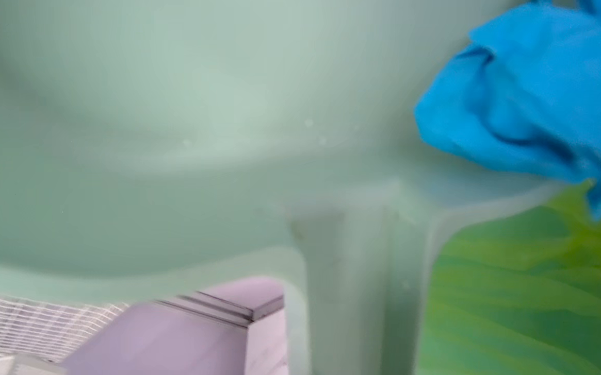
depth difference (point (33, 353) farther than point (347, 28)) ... 30.3cm
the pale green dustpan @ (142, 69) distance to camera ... 6.1cm
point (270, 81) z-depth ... 7.0cm
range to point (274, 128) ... 7.2cm
